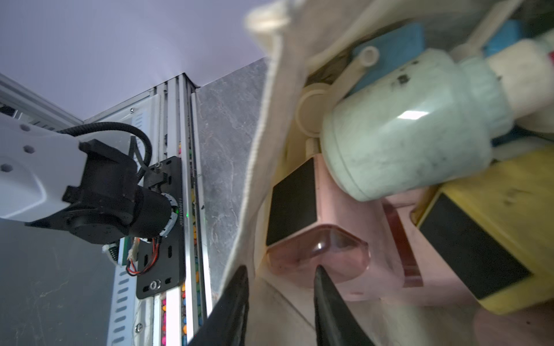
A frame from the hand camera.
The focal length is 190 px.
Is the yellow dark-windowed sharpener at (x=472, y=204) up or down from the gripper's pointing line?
up

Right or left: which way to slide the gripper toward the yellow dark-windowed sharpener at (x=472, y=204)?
right

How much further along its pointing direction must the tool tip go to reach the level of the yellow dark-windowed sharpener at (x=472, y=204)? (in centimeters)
0.6

